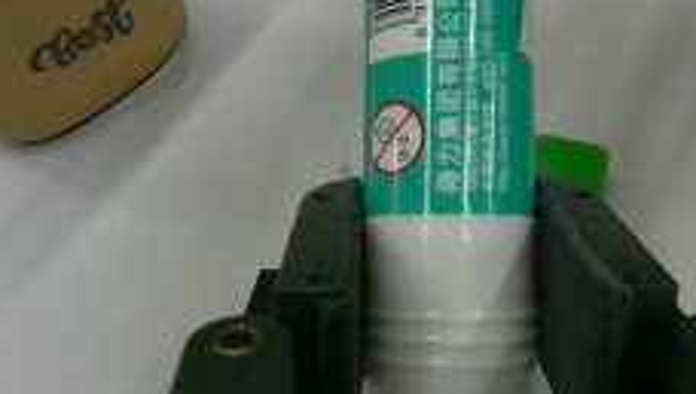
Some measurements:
Please determine whether the glue stick near x=450, y=50 is closer to the camera than point x=65, y=41. (yes/no)
Yes.
Guess how far point x=450, y=50 is from the lens.
I'd say 75 mm.
Depth of point x=398, y=215 from the viewer?
Estimated at 77 mm.
From where the camera is, is point x=230, y=53 the more distant one compared to point x=431, y=87? (yes/no)
Yes.
i need the depth for point x=129, y=215
The depth is 199 mm.
For this image, determine the depth of point x=224, y=264.
Somewhere near 186 mm.
